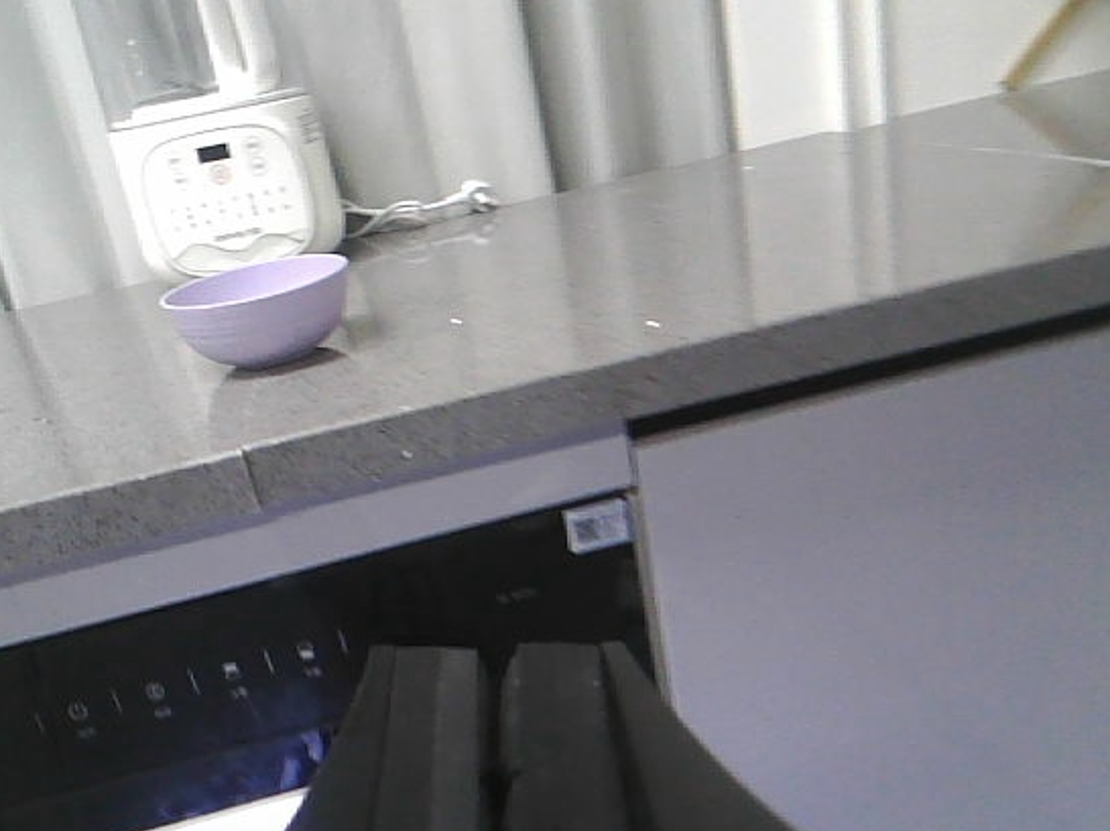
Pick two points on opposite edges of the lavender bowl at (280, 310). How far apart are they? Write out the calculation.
True size ≈ 11.4 cm
Opposite edges: (181, 335), (345, 294)
Apparent size = √((345 - 181)² + (335 - 294)²) = 169 px
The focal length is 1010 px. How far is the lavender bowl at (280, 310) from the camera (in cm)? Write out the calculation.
Distance = focal length · true size / apparent size = 1010 · 11.4 / 169 = 68.1 cm
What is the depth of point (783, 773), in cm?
72.3
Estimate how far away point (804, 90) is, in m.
1.199
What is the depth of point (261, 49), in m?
0.949
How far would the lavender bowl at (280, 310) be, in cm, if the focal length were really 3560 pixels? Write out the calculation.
Distance = focal length · true size / apparent size = 3560 · 11.4 / 169 = 240.1 cm
